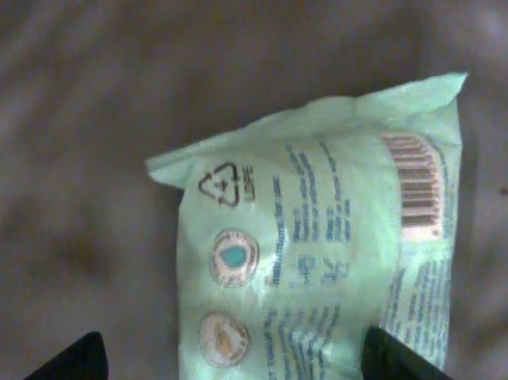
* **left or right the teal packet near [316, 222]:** right
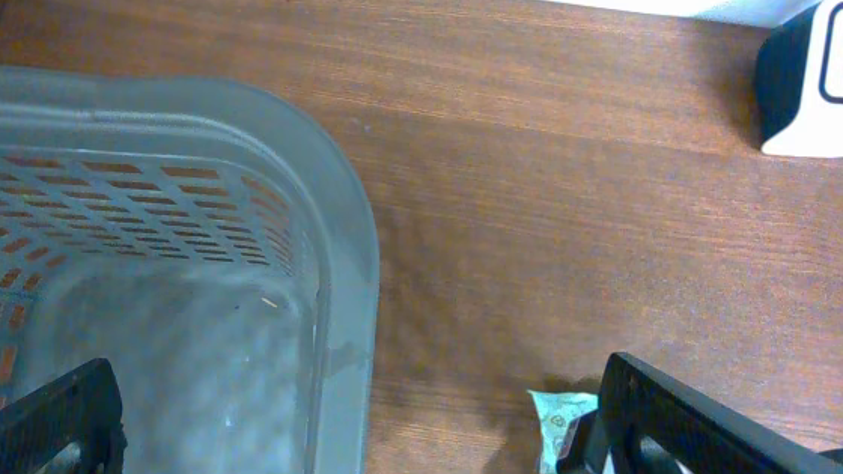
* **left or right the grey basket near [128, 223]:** left
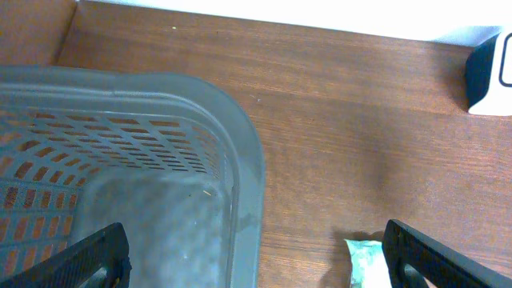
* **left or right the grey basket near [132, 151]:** left
